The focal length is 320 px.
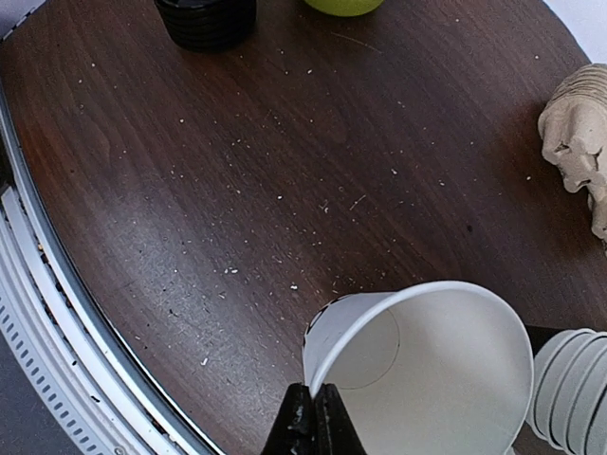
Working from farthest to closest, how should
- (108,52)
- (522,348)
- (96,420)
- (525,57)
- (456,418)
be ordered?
(525,57) > (108,52) > (96,420) > (456,418) > (522,348)

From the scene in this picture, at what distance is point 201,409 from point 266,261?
0.149 m

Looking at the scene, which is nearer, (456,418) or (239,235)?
(456,418)

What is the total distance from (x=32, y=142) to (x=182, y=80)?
187mm

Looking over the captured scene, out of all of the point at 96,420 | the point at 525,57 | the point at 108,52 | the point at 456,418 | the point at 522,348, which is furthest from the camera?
the point at 525,57

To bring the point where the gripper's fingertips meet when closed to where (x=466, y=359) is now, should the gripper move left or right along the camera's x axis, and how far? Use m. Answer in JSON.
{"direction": "right", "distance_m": 0.071}

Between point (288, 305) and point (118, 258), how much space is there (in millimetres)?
157

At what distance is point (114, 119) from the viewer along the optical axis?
0.262m

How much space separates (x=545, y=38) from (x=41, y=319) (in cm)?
70.4

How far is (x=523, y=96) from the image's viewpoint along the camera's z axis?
296 mm

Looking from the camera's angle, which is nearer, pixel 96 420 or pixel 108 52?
pixel 96 420

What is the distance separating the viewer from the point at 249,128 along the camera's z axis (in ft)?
0.885

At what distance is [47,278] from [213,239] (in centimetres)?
18.4

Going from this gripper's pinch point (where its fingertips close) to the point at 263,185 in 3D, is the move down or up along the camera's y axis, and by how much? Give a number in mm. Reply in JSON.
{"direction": "up", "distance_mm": 88}

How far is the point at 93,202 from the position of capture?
254 mm

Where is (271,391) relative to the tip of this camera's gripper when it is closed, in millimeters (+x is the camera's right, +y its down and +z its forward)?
(-33, 89, 159)

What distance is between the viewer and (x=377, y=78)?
28.3 centimetres

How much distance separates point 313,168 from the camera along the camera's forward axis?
27.0cm

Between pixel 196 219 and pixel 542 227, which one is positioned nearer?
pixel 196 219

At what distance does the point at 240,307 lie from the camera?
256mm

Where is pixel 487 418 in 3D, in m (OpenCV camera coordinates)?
(0.076, 0.081, 0.104)

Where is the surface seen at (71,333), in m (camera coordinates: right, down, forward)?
(-0.228, 0.104, 0.240)

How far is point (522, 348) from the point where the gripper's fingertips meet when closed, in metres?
0.078

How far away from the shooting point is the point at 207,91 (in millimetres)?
270

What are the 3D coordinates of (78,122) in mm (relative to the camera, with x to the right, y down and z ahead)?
(-234, -104, 259)

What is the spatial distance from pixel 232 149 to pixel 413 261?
183mm

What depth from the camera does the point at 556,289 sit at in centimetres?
27.9
